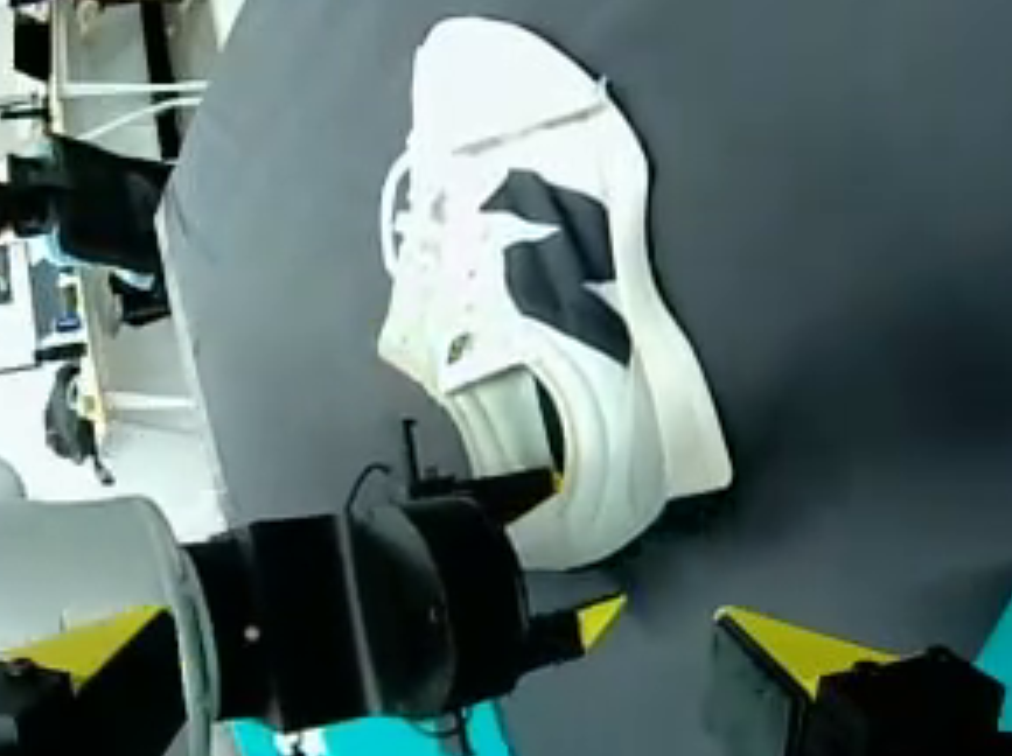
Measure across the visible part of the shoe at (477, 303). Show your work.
Real span ≈ 12.7 cm
Endpoints: (384, 329), (647, 256)
Span in the image = √((647 - 384)² + (329 - 256)²) = 273 px
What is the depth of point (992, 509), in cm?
21.9
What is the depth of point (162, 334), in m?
3.054
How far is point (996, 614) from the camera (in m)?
0.217
